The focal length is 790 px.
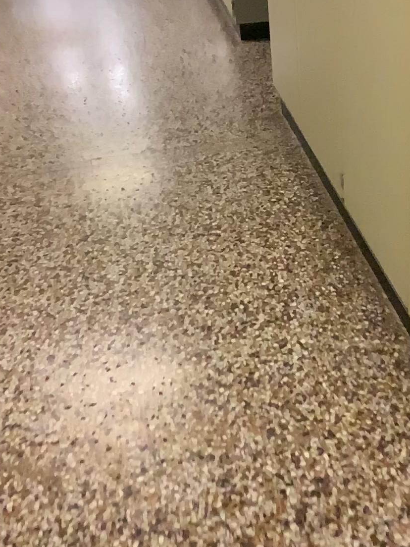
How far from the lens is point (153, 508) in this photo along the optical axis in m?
1.80

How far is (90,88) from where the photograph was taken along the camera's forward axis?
14.4 feet

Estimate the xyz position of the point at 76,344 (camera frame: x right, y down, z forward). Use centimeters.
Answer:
(-38, 21, 236)

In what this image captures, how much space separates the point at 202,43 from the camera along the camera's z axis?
4.81m

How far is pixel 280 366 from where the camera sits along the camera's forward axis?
216cm

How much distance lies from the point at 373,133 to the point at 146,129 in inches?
73.6

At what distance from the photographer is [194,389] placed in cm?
213

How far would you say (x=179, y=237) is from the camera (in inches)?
112

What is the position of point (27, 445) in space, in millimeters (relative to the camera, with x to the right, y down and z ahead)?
(-439, 424, 2021)

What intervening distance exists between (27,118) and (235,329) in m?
2.26

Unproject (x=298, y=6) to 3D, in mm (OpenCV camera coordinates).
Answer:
(325, -926, 2681)

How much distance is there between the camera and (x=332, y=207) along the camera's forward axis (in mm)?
2861

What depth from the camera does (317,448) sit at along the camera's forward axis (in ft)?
6.19

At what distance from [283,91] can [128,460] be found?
1.72 meters

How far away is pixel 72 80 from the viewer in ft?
14.8
